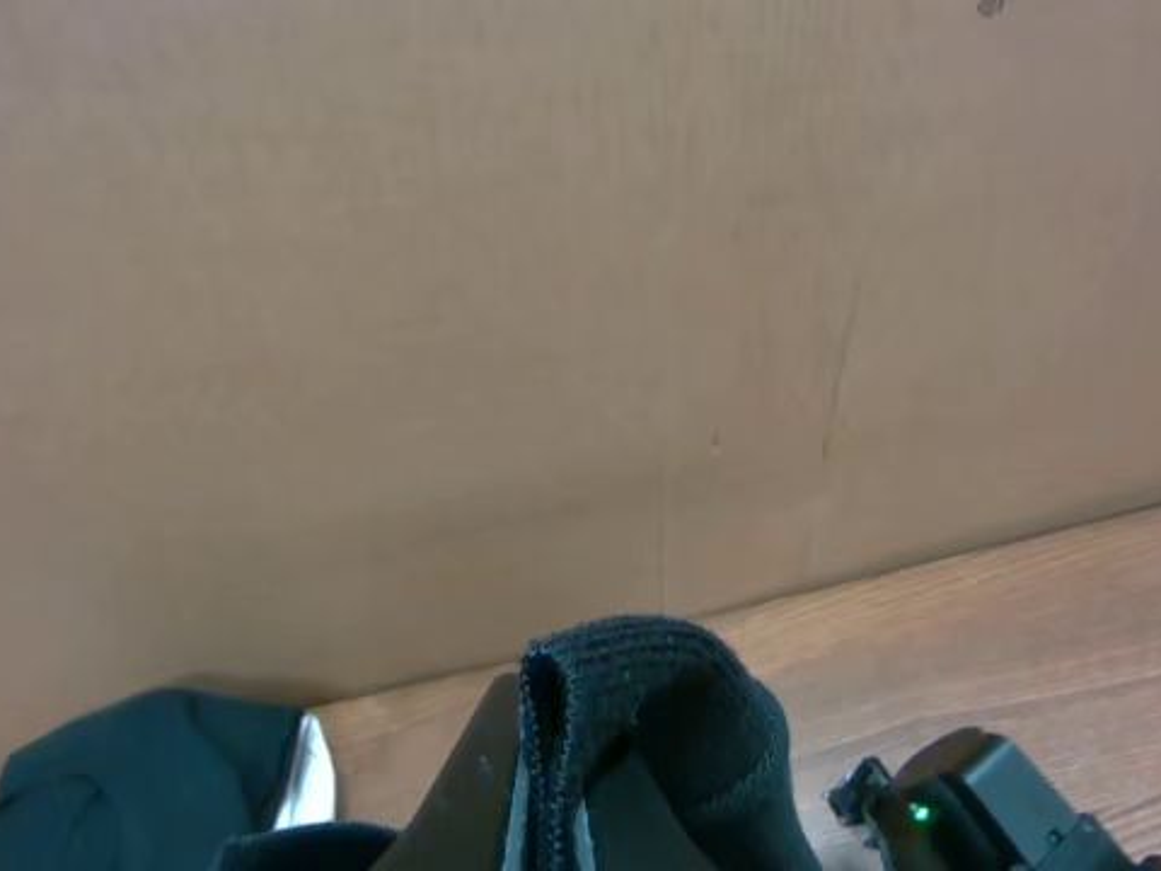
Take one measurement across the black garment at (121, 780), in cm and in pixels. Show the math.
True size ≈ 19.6 cm
Edge pixels: (1, 780), (286, 780)
Apparent size = 286 − 1 = 285 px
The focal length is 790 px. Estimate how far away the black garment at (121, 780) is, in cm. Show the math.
Distance = focal length × true size ÷ apparent size = 790 × 19.6 ÷ 285 = 54.3 cm
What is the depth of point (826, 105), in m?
0.445
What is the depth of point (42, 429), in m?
0.497
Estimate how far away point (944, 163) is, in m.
0.490
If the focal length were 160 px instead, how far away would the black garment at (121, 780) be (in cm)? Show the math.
Distance = focal length × true size ÷ apparent size = 160 × 19.6 ÷ 285 = 11.0 cm
